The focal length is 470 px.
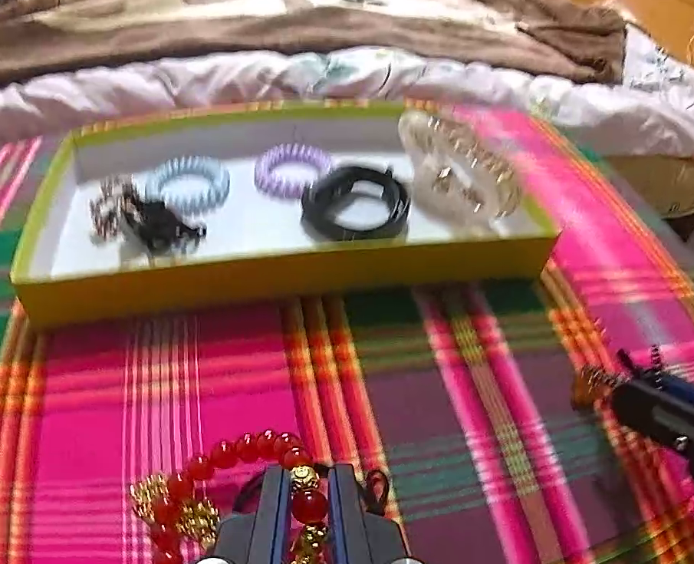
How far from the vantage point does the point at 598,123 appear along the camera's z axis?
2.440ft

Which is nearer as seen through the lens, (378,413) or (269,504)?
(269,504)

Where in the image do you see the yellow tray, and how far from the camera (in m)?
[287,272], 0.211 m

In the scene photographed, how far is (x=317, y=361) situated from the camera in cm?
20.3

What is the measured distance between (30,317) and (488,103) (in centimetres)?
67.9

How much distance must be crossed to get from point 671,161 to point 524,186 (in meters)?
0.851

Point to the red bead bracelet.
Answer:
[241, 456]

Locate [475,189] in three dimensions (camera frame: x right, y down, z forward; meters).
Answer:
(0.076, -0.057, 0.271)

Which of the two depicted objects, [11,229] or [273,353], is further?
[11,229]

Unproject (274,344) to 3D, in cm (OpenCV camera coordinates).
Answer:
(-3.2, 2.8, 20.6)

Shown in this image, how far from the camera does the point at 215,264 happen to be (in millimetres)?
196

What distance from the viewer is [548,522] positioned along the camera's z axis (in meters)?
0.159

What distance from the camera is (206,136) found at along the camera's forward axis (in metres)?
0.304

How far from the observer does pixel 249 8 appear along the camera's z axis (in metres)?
0.853

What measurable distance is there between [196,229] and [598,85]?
0.925 meters

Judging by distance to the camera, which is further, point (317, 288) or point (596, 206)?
point (596, 206)

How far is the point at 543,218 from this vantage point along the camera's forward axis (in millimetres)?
255

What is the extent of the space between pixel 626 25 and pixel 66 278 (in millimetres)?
1577

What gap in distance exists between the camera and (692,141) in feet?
2.663
